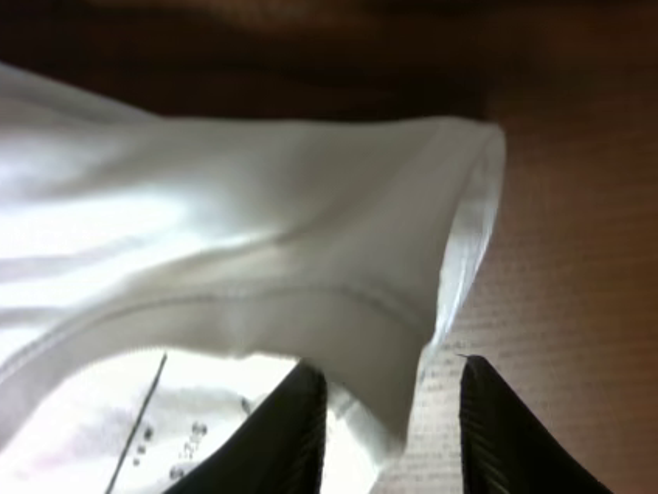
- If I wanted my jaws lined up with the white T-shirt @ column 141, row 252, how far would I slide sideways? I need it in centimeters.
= left: 6.7
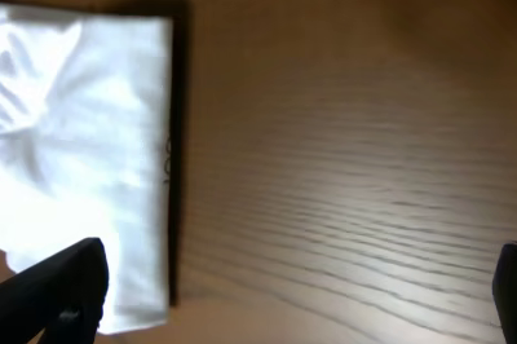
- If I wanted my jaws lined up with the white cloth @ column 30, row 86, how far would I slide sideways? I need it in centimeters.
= left: 15.9
